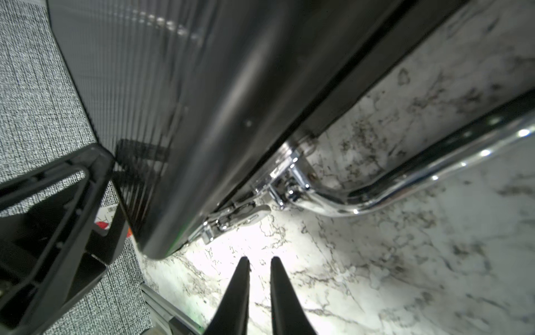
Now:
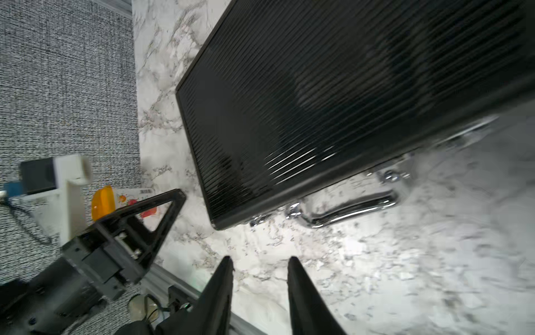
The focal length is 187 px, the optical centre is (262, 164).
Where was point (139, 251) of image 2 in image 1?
moved
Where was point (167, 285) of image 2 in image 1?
[169, 317]
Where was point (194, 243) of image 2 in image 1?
[177, 261]
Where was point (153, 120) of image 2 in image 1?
hidden
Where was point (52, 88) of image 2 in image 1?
out of view
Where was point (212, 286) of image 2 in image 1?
on the gripper
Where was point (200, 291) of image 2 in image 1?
[199, 325]
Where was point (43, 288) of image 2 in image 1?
moved
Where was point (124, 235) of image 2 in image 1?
moved
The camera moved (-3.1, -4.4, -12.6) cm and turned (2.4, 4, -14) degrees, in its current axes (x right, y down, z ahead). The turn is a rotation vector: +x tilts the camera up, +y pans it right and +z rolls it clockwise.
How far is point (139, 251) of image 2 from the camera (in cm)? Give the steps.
In image 1: it moved, so can't triangulate
Depth by eye ≈ 18.6 cm
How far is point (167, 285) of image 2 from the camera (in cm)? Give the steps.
In image 1: (169, 317)
Lens distortion: small, but non-square pixels can throw off triangulation
Depth by eye ≈ 43.7 cm
